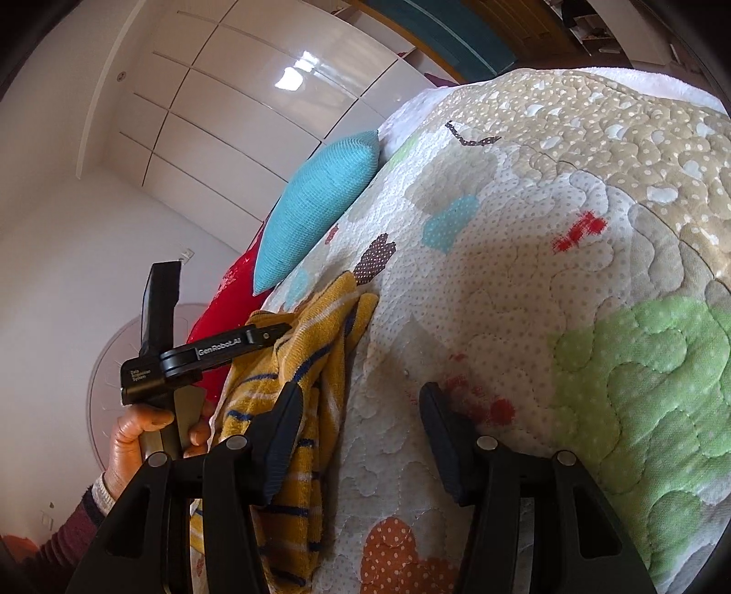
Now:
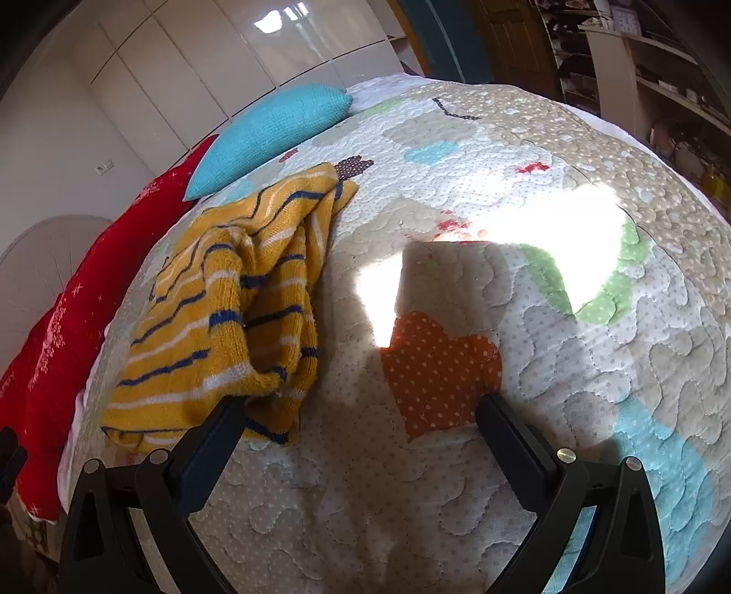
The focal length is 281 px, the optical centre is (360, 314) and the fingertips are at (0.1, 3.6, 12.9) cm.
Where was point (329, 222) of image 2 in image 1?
[343, 371]
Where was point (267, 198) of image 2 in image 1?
[281, 359]
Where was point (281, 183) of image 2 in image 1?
[294, 334]
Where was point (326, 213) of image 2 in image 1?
[337, 366]
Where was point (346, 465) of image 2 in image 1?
out of view
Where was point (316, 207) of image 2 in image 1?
[326, 364]
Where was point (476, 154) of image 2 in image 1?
[499, 216]
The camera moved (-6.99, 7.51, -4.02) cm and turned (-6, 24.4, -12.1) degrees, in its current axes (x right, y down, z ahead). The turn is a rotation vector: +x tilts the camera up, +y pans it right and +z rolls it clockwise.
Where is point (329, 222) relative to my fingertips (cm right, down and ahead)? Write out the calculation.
In image 1: (343, 371)
Lens distortion: small
Corrected for the turn = (343, 371) rotated by (6, -24.4, 12.1) degrees = (203, 327)
Parallax in x = 203 − 329 = -126 px
Pixels from centre = 203 − 360 = -157 px
Depth = (focal length × move right − pixels from centre × move ahead) / parallax = (281 × (-6.99) − (-157) × (-4.02)) / (-126) = (-1964.19 − 631.14) / (-126) = -2595.33 / (-126) = 20.6 cm
Right of the camera ≈ -2.4 cm
Down from the camera ≈ -7.1 cm
From the fingertips = (right, down, depth) − fingertips = (-2.4, -7.1, 20.6) − (0.1, 3.6, 12.9) = (-2.5, -10.7, 7.7) cm
Between the fingers? no
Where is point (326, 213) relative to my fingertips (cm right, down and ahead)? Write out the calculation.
In image 1: (337, 366)
Lens distortion: small
Corrected for the turn = (337, 366) rotated by (6, -24.4, 12.1) degrees = (197, 321)
Parallax in x = 197 − 326 = -129 px
Pixels from centre = 197 − 360 = -163 px
Depth = (focal length × move right − pixels from centre × move ahead) / parallax = (281 × (-6.99) − (-163) × (-4.02)) / (-129) = (-1964.19 − 655.26) / (-129) = -2619.45 / (-129) = 20.3 cm
Right of the camera ≈ -2.6 cm
Down from the camera ≈ -7.7 cm
From the fingertips = (right, down, depth) − fingertips = (-2.6, -7.7, 20.3) − (0.1, 3.6, 12.9) = (-2.7, -11.3, 7.4) cm
Between the fingers? no
